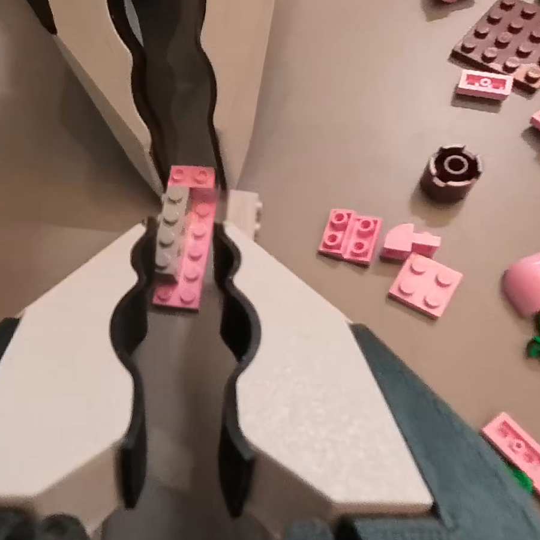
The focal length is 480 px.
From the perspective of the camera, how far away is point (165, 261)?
154 mm

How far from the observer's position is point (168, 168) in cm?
17.3

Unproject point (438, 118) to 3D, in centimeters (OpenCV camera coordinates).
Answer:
(5.8, -5.4, 18.5)

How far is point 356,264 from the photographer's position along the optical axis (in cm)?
16.6

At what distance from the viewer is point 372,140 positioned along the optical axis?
18.3 centimetres

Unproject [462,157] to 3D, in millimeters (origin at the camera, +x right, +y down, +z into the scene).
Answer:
(60, -37, 170)

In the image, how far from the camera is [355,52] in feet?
0.65

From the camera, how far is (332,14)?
0.672 feet

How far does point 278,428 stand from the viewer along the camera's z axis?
74 mm

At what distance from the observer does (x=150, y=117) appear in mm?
161

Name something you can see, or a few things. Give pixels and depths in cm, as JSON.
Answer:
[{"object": "assembly", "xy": [188, 242], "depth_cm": 16.5}]
